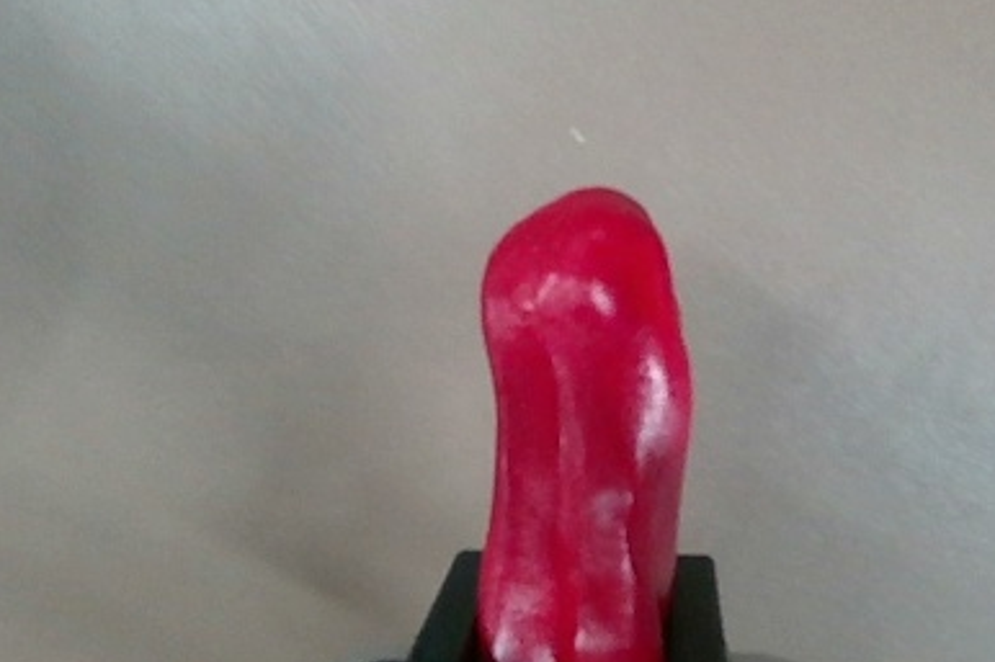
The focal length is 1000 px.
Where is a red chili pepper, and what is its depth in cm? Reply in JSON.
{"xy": [581, 325], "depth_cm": 12.2}
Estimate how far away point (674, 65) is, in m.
0.253
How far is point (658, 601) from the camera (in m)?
0.131
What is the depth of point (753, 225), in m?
0.261
